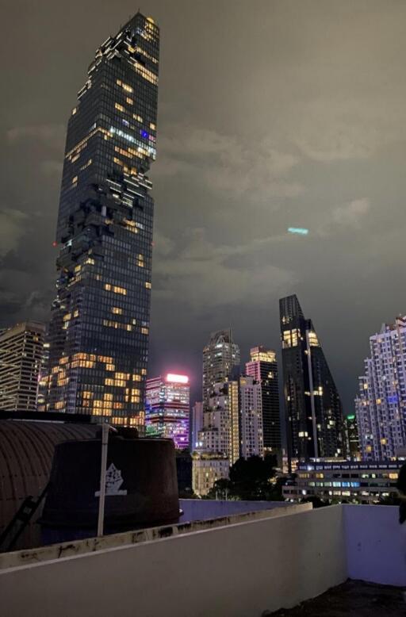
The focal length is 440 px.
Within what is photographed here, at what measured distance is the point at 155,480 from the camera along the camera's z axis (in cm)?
1392

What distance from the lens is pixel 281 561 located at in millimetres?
7969

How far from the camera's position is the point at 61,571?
4953mm

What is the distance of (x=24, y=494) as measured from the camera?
763 inches

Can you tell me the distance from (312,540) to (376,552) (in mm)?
1725

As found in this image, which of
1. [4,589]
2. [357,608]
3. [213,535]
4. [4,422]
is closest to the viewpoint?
[4,589]

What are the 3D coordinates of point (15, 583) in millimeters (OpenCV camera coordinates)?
(-1955, 2864, 4598)

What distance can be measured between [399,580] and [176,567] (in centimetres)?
558

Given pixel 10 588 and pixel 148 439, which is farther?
pixel 148 439

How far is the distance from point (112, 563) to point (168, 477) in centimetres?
953

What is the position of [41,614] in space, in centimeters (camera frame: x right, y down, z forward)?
(-175, 331, 478)

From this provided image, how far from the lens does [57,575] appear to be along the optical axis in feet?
16.1

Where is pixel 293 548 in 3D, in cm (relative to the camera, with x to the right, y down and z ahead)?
(169, 451, 830)

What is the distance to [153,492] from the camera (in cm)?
1366

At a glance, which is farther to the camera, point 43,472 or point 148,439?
point 43,472

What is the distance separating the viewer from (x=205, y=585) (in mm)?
6492

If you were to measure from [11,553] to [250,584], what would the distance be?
3844mm

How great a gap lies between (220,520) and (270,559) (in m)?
1.08

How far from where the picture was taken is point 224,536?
22.7 ft

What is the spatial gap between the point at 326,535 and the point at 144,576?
199 inches

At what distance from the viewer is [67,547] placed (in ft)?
20.2

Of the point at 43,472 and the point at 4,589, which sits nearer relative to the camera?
the point at 4,589

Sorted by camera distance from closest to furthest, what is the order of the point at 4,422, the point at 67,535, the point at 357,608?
the point at 357,608
the point at 67,535
the point at 4,422
